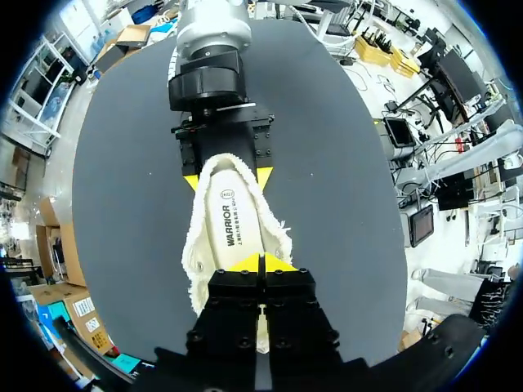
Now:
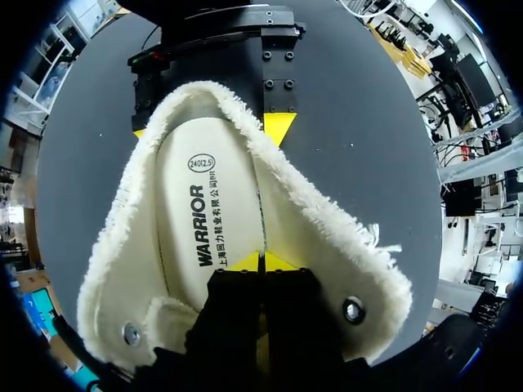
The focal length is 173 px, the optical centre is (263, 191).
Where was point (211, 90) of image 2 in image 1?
[230, 158]
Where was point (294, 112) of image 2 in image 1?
[272, 166]
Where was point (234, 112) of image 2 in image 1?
[242, 171]
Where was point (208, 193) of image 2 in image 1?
[232, 209]
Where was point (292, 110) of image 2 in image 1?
[270, 166]
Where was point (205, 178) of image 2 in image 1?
[230, 201]
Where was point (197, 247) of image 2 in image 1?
[226, 236]
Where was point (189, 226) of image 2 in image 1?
[223, 225]
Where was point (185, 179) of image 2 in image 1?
[220, 202]
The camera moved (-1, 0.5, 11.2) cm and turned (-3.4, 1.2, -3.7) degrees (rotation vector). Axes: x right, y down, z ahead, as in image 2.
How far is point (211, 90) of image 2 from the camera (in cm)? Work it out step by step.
In image 1: (230, 158)
Lens distortion: too large to triangulate
Estimated depth ≈ 8.5 cm
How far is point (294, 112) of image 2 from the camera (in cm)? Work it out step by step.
In image 1: (272, 166)
Lens distortion: too large to triangulate
Estimated depth ≈ 9.7 cm
